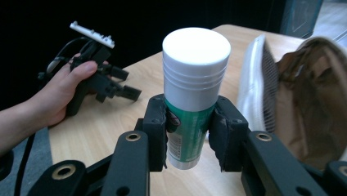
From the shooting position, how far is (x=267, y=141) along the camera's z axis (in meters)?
0.066

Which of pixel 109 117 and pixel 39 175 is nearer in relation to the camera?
pixel 109 117

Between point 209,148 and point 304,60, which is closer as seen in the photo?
point 209,148

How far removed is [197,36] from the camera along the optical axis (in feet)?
0.245

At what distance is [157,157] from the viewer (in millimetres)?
78

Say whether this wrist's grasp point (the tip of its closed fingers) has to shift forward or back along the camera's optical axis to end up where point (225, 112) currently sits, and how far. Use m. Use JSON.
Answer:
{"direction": "back", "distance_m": 0.030}

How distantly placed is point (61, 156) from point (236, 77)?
34.8 cm

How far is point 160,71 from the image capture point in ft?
1.436

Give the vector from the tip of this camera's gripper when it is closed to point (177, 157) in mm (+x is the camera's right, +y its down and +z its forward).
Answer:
(-6, 32, 2)

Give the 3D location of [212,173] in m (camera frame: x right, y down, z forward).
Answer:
(0.049, 0.094, 0.219)

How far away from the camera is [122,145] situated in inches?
2.51

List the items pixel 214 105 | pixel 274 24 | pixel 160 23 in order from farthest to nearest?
1. pixel 274 24
2. pixel 160 23
3. pixel 214 105

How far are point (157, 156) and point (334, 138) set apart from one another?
186 millimetres

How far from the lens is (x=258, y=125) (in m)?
0.154

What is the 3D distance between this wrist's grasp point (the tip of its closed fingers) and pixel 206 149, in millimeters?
155

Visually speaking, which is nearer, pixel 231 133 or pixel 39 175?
pixel 231 133

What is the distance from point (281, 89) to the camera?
0.302 meters

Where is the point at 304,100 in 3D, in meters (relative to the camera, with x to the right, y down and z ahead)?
(0.180, 0.004, 0.242)

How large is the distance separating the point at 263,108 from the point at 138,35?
857 millimetres

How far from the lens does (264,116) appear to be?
0.523 feet

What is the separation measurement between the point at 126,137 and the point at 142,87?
0.333m

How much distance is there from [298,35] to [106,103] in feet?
5.836

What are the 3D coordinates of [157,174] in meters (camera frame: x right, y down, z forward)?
(-0.020, 0.100, 0.231)

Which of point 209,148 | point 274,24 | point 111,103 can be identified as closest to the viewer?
point 209,148

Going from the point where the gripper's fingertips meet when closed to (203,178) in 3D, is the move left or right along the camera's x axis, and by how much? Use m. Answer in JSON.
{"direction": "right", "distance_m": 0.028}

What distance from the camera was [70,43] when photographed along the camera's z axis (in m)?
0.329

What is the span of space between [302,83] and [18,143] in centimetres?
46.5
